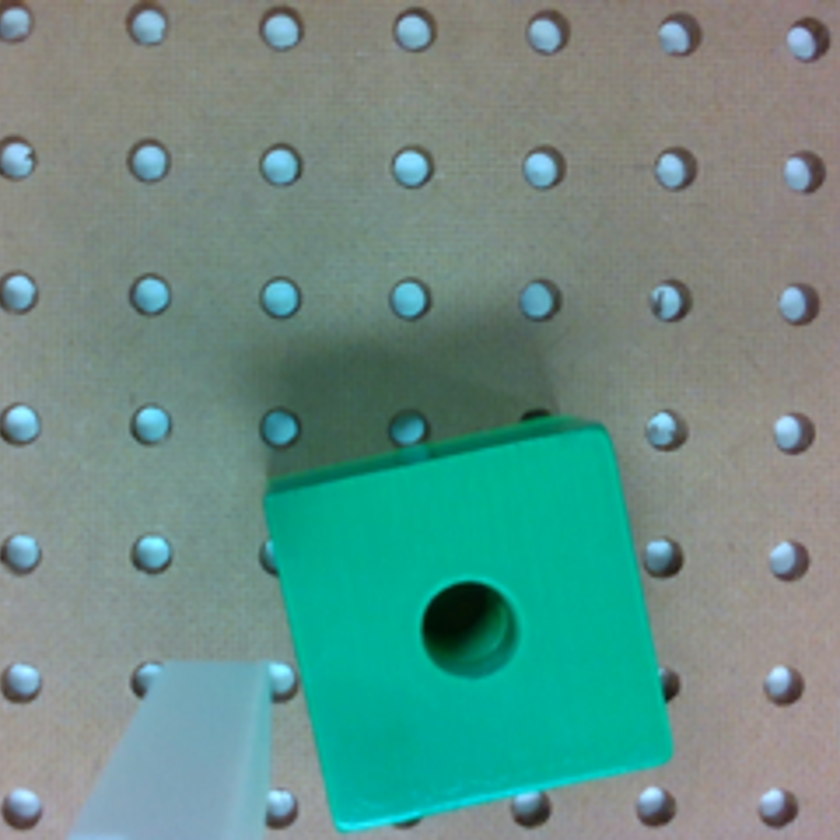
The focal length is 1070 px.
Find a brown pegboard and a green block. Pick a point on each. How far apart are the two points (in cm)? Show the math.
Brown pegboard: pixel (348, 96), depth ≈ 20.6 cm
Green block: pixel (460, 575), depth ≈ 18.1 cm
Offset in the image plane ≈ 9.0 cm
Depth offset = 20.6 - 18.1 = 2.5 cm
Total distance = √(offset in the image plane² + depth offset²) = √(9.0² + 2.5²) = 9.3 cm
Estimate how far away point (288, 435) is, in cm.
21.2
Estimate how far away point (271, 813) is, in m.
0.217
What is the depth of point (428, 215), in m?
0.208
